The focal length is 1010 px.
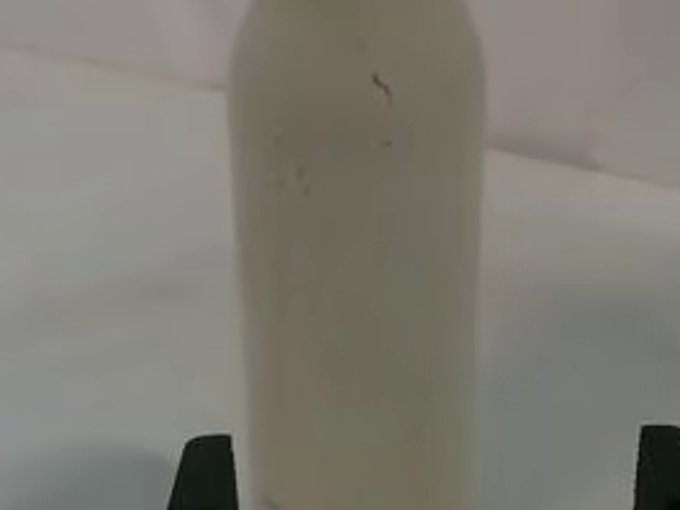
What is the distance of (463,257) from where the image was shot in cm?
28.2

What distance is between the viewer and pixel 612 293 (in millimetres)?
482

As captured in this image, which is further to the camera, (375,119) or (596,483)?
(596,483)

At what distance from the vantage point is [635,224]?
0.540 metres

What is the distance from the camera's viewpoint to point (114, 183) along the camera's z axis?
611 mm

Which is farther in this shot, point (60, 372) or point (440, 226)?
point (60, 372)

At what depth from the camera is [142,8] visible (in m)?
0.704

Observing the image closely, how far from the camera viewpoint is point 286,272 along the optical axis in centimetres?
27.5

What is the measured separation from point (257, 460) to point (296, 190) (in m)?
0.101

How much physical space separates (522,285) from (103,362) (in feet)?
0.646

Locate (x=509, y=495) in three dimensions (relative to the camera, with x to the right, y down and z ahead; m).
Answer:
(0.061, 0.085, 0.368)

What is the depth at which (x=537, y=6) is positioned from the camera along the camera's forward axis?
550 millimetres

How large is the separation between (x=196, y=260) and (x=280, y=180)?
27.1 centimetres

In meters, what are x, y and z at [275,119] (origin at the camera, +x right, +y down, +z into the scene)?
(-0.016, -0.035, 0.254)

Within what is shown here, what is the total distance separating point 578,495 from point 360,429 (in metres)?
0.115

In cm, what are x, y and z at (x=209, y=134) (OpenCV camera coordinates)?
(-8.6, -8.1, 67.3)

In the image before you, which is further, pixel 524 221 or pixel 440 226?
pixel 524 221

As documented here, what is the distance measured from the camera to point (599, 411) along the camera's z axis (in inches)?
15.98

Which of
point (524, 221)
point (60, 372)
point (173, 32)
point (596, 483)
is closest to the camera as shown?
point (596, 483)

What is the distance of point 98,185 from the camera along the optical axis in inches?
23.93

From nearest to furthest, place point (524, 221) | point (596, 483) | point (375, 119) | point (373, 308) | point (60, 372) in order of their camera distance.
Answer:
point (375, 119) → point (373, 308) → point (596, 483) → point (60, 372) → point (524, 221)

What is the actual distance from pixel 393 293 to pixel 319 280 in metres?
0.020

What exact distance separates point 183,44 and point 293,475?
45.8cm
